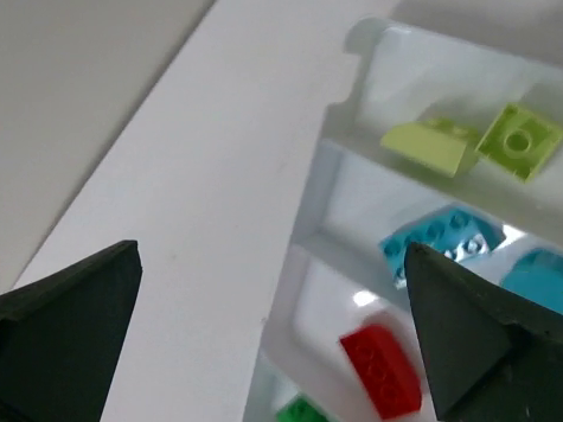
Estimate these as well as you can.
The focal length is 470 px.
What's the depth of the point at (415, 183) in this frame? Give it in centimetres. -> 26.0 centimetres.
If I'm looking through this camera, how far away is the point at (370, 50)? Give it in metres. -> 0.280 metres.
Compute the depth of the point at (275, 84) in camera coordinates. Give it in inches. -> 13.2 inches.
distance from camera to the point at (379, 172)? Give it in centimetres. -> 29.6 centimetres.
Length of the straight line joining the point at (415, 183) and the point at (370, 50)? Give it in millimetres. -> 87 millimetres.
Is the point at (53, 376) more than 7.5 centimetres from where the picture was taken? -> Yes.
